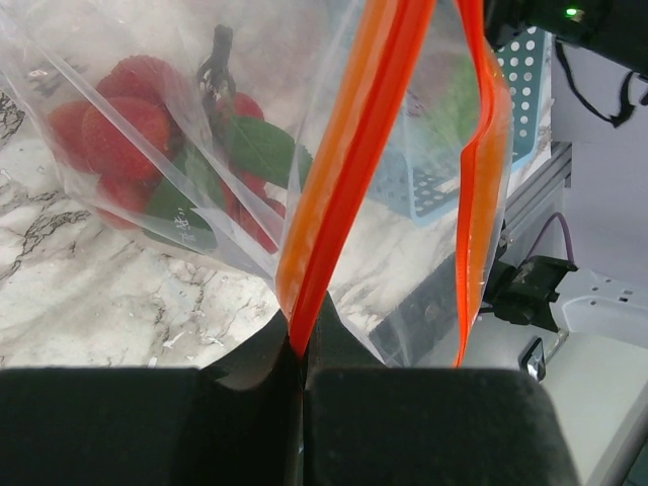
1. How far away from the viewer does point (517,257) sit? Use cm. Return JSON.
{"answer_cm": 68.6}
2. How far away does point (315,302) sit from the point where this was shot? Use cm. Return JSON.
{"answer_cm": 9.4}
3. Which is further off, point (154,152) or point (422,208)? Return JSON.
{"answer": "point (422,208)"}
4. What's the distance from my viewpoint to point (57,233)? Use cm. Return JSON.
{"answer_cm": 25.5}
